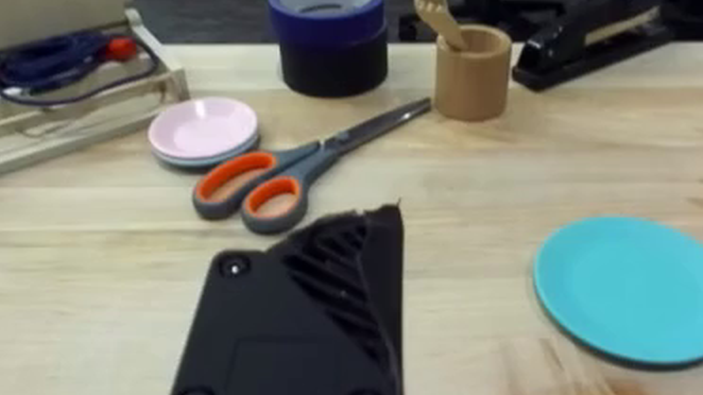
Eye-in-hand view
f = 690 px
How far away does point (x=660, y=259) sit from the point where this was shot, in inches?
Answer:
I'd say 15.9 inches.
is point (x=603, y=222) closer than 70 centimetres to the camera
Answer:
Yes.
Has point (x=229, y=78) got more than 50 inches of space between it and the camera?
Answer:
No.
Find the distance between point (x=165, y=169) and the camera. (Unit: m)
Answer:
Its depth is about 0.512 metres.
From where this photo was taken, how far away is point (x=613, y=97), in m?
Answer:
The depth is 0.564 metres.
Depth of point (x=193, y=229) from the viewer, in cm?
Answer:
It's 45.6 centimetres away.
